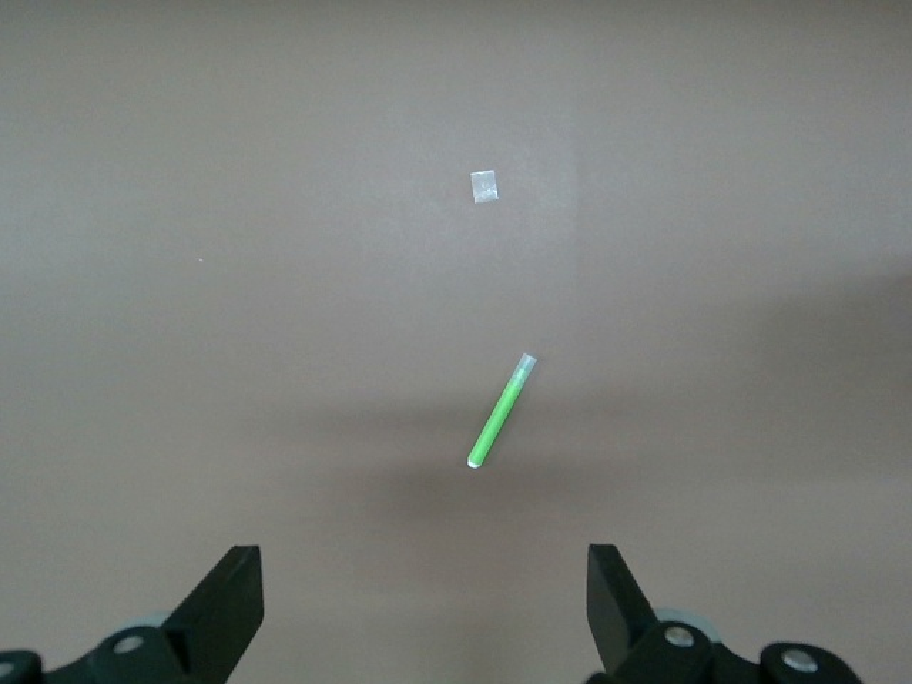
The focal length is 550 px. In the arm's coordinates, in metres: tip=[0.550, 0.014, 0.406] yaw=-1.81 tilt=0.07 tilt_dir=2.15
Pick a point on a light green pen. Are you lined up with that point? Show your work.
Light green pen: at (510, 392)
Spot straight below the gripper: (470, 352)
Offset right in the picture ≈ 0.041 m
Offset up in the picture ≈ -0.040 m
Picture right, in the arm's axes = (cos(yaw), sin(yaw)) = (cos(-1.81), sin(-1.81)) = (-0.237, -0.972)
Picture up, in the arm's axes = (-sin(yaw), cos(yaw)) = (0.972, -0.237)
Move = offset right · picture right + offset up · picture up = 0.041 · (-0.237, -0.972) + (-0.040) · (0.972, -0.237) = (-0.049, -0.030) m
New position = tip + move = (0.550, 0.014) + (-0.049, -0.030) = (0.501, -0.016) m
Distance to move = √((-0.049)² + (-0.030)²) = 0.057 m
Lined up (within 0.02 m)? 0.057 ≥ 0.02, so no
